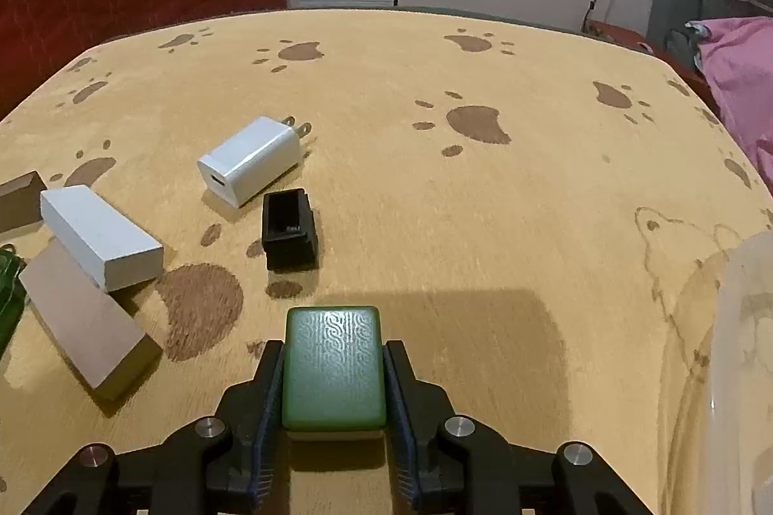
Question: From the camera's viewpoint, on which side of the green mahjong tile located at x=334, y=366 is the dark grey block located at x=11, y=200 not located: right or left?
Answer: Right.

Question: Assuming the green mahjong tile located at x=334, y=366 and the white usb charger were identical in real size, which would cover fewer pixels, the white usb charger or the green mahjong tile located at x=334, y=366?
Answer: The white usb charger.

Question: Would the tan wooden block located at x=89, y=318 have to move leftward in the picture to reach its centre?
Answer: No.

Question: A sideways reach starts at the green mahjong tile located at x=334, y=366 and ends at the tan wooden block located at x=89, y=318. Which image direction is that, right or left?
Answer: Left.

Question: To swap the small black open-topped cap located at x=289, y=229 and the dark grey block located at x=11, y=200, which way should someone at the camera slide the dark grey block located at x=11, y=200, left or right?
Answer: Right.

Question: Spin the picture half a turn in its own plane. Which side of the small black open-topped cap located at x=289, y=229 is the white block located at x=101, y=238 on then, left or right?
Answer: Right.

